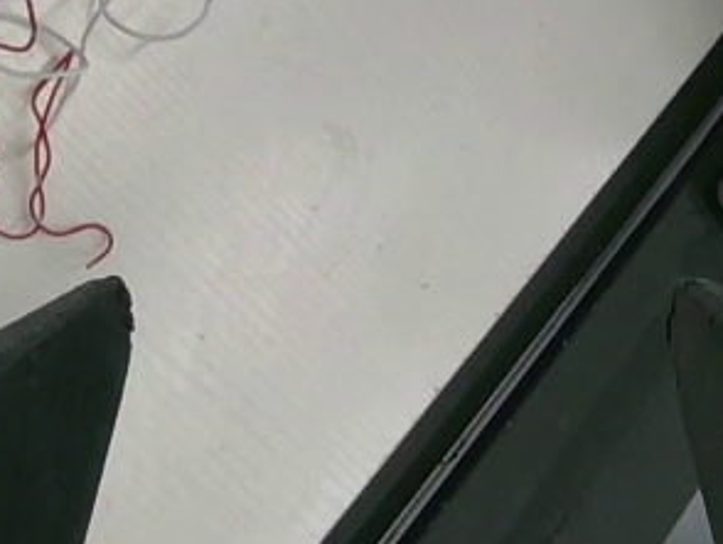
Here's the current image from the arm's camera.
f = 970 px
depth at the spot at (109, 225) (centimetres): 34.7
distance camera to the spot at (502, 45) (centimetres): 42.9
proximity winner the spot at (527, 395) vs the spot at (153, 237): spot at (153, 237)
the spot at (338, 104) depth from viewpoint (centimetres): 38.9
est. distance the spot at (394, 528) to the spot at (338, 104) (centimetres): 18.4
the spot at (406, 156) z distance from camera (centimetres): 40.8
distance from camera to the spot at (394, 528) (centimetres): 42.7
